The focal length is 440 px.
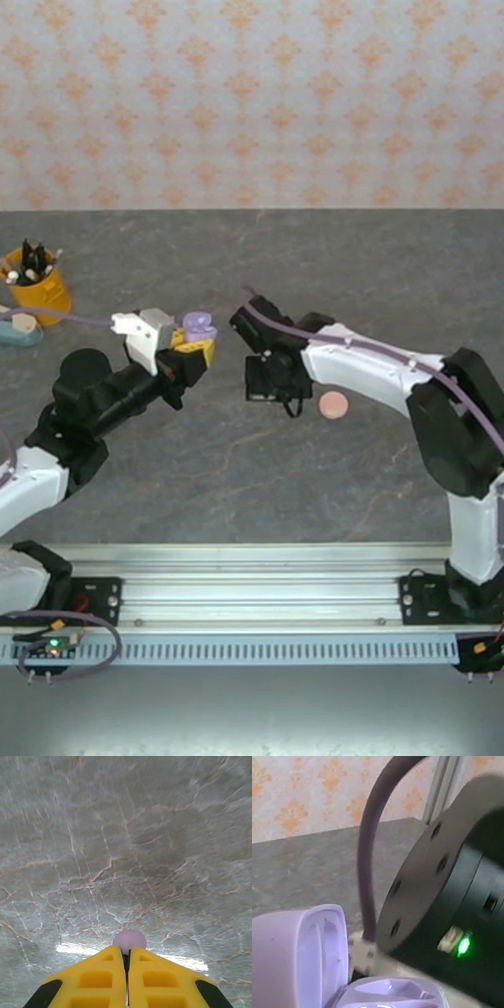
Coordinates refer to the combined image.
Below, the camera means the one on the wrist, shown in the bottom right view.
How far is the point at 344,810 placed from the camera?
0.749m

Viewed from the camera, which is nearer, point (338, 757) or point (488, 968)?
point (488, 968)

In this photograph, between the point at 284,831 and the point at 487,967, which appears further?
the point at 284,831

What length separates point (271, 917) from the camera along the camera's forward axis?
69 mm

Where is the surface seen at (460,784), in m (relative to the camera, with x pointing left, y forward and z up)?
(-0.163, 0.864, 0.193)

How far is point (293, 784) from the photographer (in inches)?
25.51

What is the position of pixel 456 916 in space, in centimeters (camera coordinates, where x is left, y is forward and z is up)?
(-2.2, 12.1, -1.0)

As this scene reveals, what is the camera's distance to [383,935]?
0.482ft

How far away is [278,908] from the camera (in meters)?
0.521

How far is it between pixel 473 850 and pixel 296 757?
0.555 metres

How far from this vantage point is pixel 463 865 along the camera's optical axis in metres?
0.120

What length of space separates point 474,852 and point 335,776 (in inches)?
23.82

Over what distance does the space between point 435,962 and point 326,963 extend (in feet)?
0.171

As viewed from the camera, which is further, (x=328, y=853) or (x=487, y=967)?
(x=328, y=853)

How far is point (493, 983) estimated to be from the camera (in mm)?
129

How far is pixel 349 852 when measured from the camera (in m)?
0.690

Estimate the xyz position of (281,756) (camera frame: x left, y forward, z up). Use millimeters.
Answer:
(134, 610, 174)

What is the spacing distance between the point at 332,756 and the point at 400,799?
0.674 ft

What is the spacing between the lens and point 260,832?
2.127 feet

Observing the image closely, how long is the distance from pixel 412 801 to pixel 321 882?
13.89 inches

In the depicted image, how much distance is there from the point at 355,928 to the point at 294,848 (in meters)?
0.204
